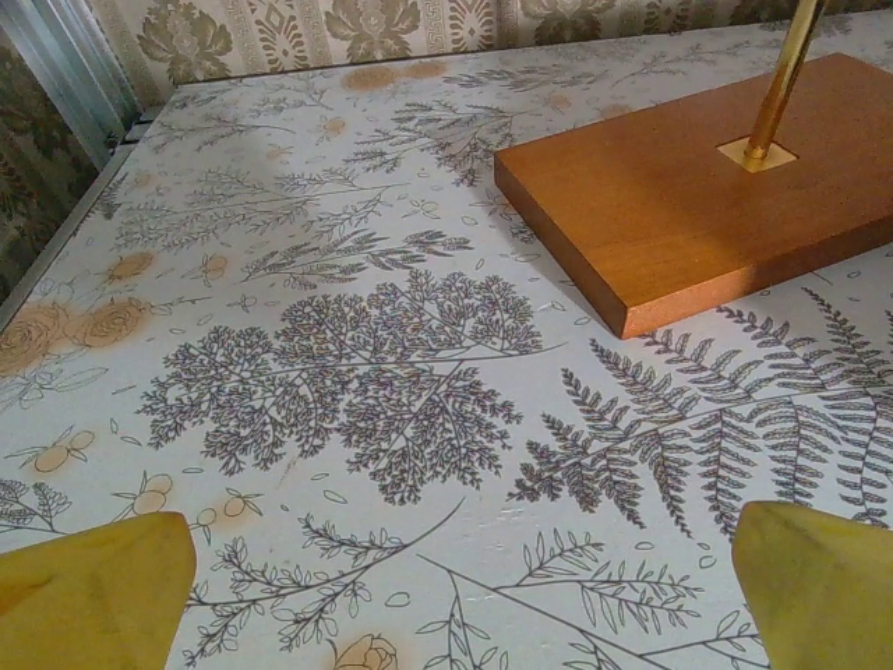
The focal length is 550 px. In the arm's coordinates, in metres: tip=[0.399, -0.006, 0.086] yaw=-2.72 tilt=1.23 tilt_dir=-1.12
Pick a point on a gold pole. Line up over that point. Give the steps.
Gold pole: at (782, 70)
Where the gripper would land: (485, 646)
Offset right in the picture ≈ 0.133 m
Offset up in the picture ≈ 0.187 m
Picture right, in the arm's axes = (cos(yaw), sin(yaw)) = (cos(-2.72), sin(-2.72)) = (-0.912, -0.409)
Picture up, in the arm's axes = (-sin(yaw), cos(yaw)) = (0.409, -0.912)
Move = offset right × picture right + offset up × picture up = 0.133 × (-0.912, -0.409) + 0.187 × (0.409, -0.912) = (-0.045, -0.225) m
Target = tip + move = (0.399, -0.006) + (-0.045, -0.225) = (0.354, -0.231) m
Length of the move = √((-0.045)² + (-0.225)²) = 0.229 m
Lined up before moving (within 0.02 m)? 0.229 ≥ 0.02, so no
